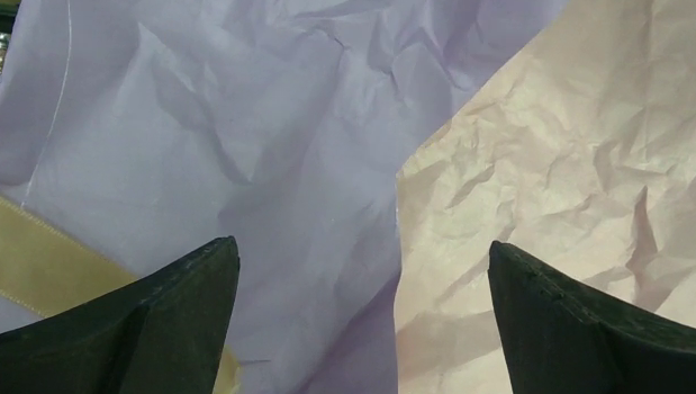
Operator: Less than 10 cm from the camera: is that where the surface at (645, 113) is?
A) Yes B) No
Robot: B) No
